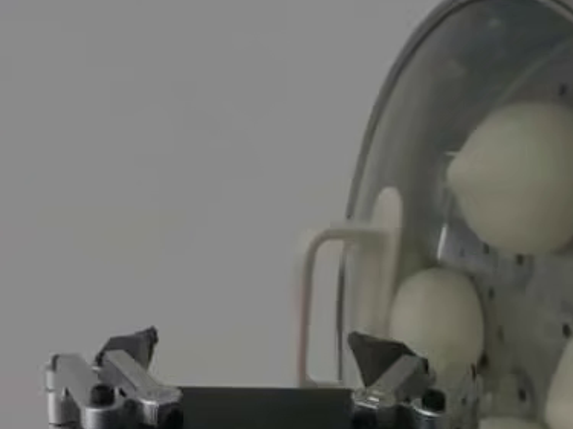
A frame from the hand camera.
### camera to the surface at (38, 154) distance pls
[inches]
Approximately 18.8 inches

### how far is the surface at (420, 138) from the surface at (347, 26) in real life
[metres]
Approximately 0.254 metres

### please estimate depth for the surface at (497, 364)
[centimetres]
Approximately 31.8 centimetres

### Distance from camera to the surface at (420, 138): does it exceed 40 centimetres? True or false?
False

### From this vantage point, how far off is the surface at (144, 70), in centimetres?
Approximately 49.5 centimetres

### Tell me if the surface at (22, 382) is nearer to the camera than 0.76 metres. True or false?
True

